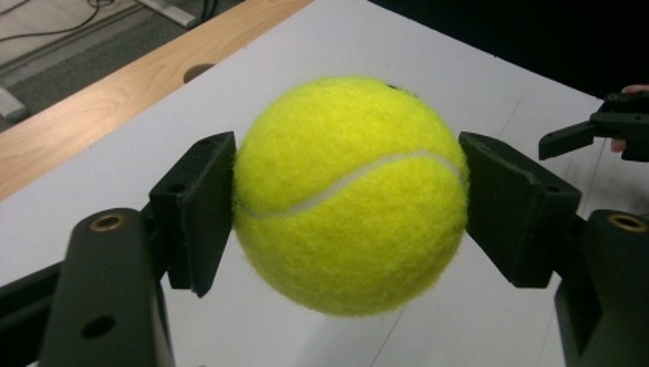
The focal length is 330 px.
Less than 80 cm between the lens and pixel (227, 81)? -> yes
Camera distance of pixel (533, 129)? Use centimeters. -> 35.7 cm
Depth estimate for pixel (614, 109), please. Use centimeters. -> 26.7 cm
